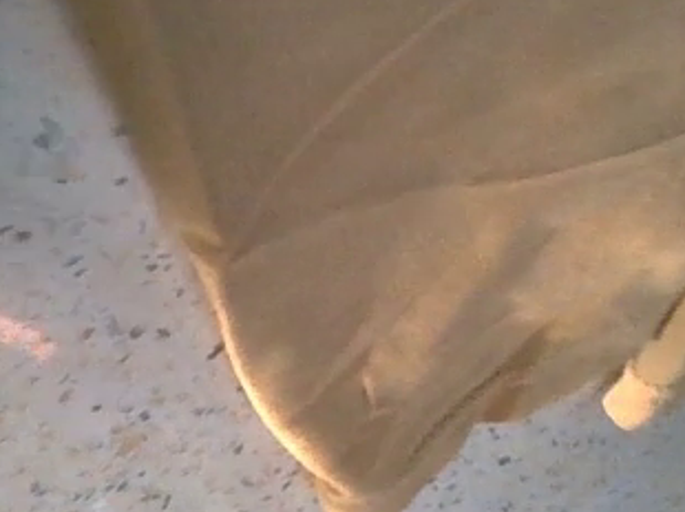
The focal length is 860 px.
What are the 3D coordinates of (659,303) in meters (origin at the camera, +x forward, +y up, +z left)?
(0.192, -0.010, -0.066)

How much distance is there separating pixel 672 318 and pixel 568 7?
0.285ft

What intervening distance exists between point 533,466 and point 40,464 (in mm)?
138

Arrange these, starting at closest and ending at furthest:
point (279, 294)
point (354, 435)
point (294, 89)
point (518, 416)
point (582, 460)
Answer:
point (294, 89), point (279, 294), point (354, 435), point (518, 416), point (582, 460)

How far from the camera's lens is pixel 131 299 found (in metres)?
0.13

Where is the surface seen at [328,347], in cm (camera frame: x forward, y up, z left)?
(16.0, -1.7, 0.3)

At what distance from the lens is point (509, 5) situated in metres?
0.14

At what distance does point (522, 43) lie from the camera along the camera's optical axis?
14.3 cm

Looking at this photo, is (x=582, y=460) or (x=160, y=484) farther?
(x=582, y=460)

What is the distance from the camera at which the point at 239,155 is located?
0.419ft

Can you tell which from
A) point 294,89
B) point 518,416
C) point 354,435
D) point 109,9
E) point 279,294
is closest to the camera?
point 109,9

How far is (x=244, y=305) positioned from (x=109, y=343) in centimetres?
2.3

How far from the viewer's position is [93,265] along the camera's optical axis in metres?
0.13

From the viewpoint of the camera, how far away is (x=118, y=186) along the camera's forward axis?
0.12 metres

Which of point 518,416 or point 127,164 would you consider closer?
point 127,164

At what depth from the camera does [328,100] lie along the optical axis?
0.13 m

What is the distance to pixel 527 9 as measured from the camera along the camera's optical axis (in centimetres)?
13.9

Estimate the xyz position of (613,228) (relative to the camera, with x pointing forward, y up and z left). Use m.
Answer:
(0.177, 0.005, -0.052)

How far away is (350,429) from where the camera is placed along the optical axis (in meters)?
0.17

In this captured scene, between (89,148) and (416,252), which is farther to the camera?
(416,252)

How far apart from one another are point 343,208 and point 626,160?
0.06 metres

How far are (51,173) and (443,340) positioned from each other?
0.292 ft

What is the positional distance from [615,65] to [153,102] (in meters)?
0.08
